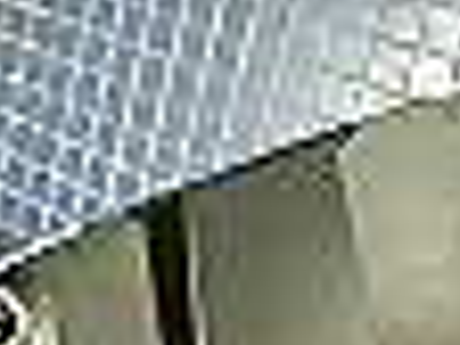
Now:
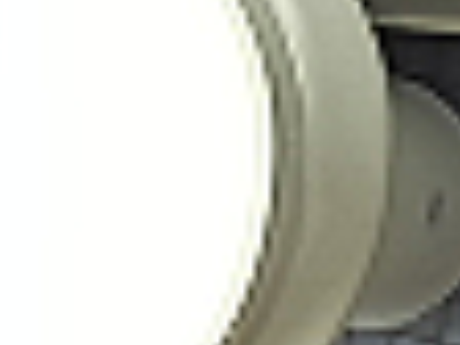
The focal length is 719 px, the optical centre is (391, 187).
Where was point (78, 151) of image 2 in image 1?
out of view
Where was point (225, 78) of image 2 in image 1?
out of view
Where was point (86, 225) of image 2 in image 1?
out of view
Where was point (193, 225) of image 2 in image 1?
out of view
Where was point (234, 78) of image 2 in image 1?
out of view
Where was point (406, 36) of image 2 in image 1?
out of view
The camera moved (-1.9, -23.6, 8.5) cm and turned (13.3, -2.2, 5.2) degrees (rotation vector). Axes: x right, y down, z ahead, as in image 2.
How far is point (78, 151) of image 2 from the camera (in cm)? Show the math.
In image 1: out of view, so can't triangulate
Depth by eye ≈ 32.9 cm
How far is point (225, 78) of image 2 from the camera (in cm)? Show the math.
In image 1: out of view, so can't triangulate
Depth by eye ≈ 29.9 cm
